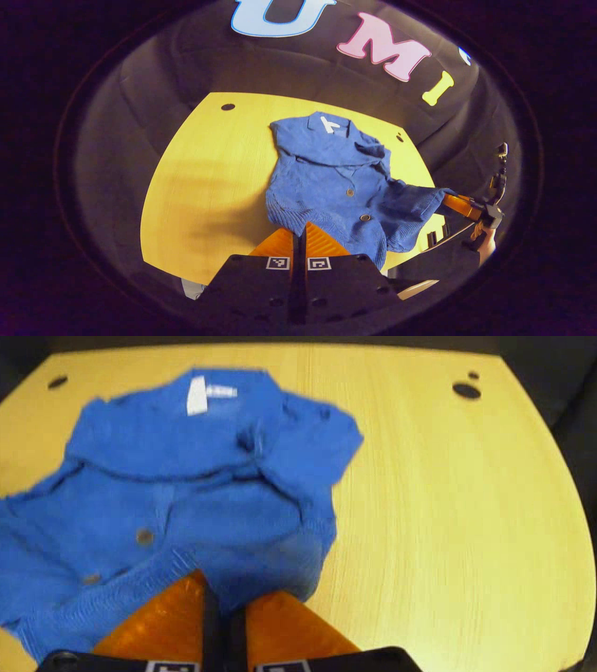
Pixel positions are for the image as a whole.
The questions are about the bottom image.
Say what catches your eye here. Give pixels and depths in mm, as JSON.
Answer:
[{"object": "collar", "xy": [170, 440], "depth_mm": 450}, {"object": "garment", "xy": [170, 509], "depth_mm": 388}]

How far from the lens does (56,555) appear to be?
331 mm

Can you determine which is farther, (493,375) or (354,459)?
(493,375)

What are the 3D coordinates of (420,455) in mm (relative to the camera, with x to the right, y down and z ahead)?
(176, -70, 459)

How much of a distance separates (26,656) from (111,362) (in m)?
0.684

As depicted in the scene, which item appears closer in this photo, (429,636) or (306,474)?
(429,636)

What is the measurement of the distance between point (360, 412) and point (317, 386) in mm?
98

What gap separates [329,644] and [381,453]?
1.311 ft

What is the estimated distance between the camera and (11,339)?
0.503m

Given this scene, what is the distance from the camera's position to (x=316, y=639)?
9.9 cm

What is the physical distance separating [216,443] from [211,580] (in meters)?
0.348

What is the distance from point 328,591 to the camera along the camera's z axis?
344 millimetres

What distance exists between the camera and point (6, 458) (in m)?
0.437

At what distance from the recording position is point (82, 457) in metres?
0.415

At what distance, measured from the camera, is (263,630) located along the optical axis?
0.104m

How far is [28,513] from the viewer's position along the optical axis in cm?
37.1

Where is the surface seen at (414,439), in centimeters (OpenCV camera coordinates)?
(17.7, -9.9, 47.7)

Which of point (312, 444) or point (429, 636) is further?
point (312, 444)
